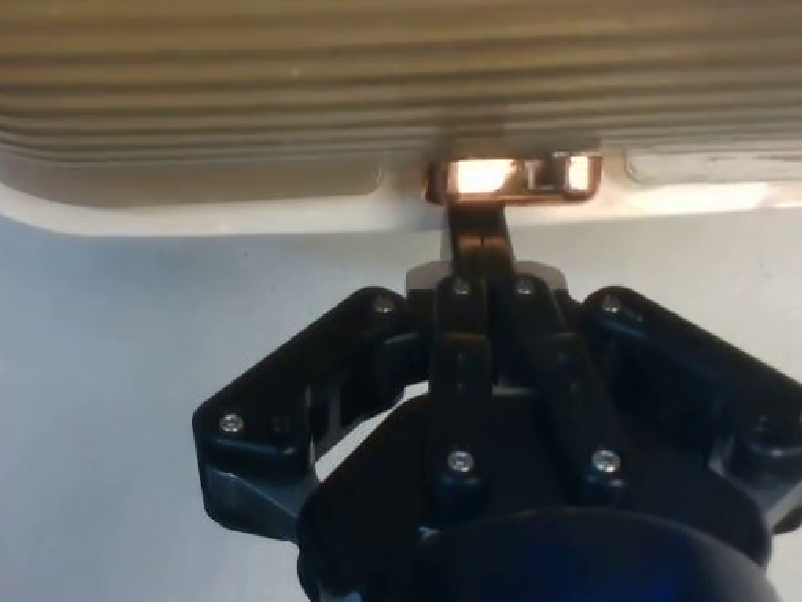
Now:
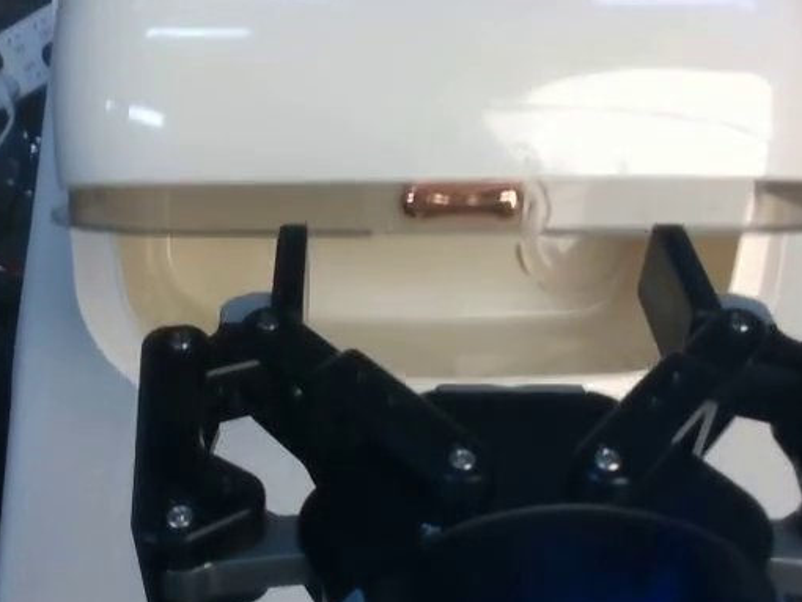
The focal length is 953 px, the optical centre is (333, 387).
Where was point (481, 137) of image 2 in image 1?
out of view
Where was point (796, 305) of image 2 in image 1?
out of view
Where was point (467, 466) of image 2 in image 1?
moved
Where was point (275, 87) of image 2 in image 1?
out of view
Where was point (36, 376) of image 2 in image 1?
out of view
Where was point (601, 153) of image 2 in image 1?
out of view
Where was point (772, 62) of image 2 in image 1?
out of view
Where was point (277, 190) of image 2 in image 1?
out of view
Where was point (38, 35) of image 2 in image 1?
out of view
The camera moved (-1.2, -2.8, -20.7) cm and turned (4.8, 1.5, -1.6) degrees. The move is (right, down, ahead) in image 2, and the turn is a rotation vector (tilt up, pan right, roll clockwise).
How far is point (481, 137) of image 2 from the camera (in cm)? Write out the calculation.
In image 1: out of view, so can't triangulate
Depth ~ 33.3 cm
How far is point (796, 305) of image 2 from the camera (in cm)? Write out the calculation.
In image 1: out of view, so can't triangulate
Depth ~ 61.4 cm
